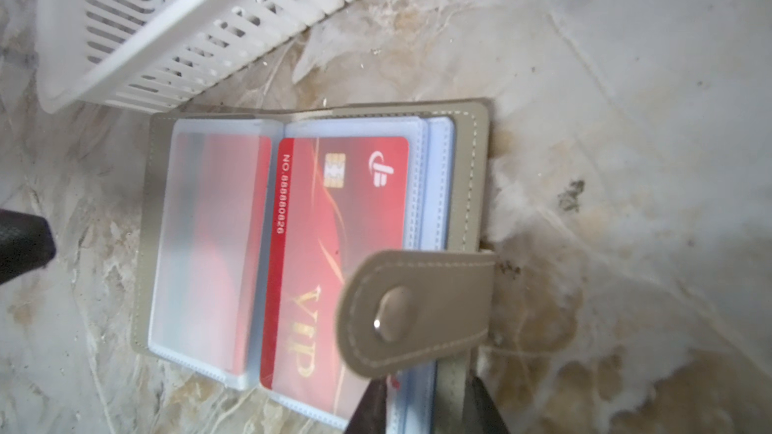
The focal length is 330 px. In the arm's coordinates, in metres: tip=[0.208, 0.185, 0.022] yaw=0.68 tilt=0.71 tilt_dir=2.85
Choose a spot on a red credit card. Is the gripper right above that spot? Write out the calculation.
Red credit card: pixel (341, 177)
Where the gripper would land: (432, 393)
Offset right in the image ≈ -0.029 m
Offset up in the image ≈ 0.061 m
Image right, in the arm's axes = (cos(yaw), sin(yaw)) = (cos(0.68), sin(0.68)) = (0.778, 0.629)
Image up, in the arm's axes = (-sin(yaw), cos(yaw)) = (-0.629, 0.778)
Move = offset right × image right + offset up × image up = -0.029 × (0.778, 0.629) + 0.061 × (-0.629, 0.778) = (-0.061, 0.029) m
New position = tip + move = (0.208, 0.185) + (-0.061, 0.029) = (0.147, 0.214) m
Distance to move = √((-0.061)² + 0.029²) = 0.068 m
Lined up (within 0.02 m)? 0.068 ≥ 0.02, so no
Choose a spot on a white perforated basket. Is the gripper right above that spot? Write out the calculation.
White perforated basket: pixel (193, 0)
Where the gripper would land: (432, 393)
Offset right in the image ≈ -0.061 m
Offset up in the image ≈ 0.109 m
Image right, in the arm's axes = (cos(yaw), sin(yaw)) = (cos(0.68), sin(0.68)) = (0.778, 0.629)
Image up, in the arm's axes = (-sin(yaw), cos(yaw)) = (-0.629, 0.778)
Move = offset right × image right + offset up × image up = -0.061 × (0.778, 0.629) + 0.109 × (-0.629, 0.778) = (-0.116, 0.046) m
New position = tip + move = (0.208, 0.185) + (-0.116, 0.046) = (0.092, 0.231) m
Distance to move = √((-0.116)² + 0.046²) = 0.125 m
Lined up (within 0.02 m)? 0.125 ≥ 0.02, so no
